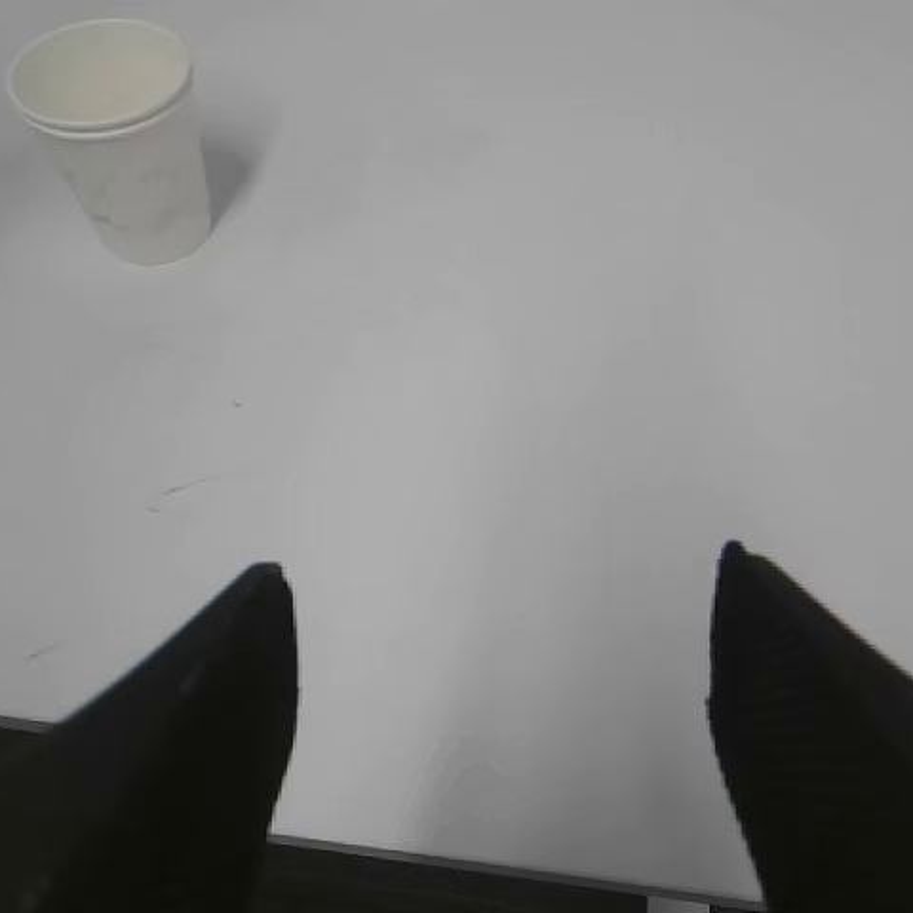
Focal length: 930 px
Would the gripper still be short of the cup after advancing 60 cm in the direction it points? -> no
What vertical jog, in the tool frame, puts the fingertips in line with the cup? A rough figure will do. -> up 4 cm
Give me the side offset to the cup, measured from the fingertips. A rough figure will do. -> left 17 cm
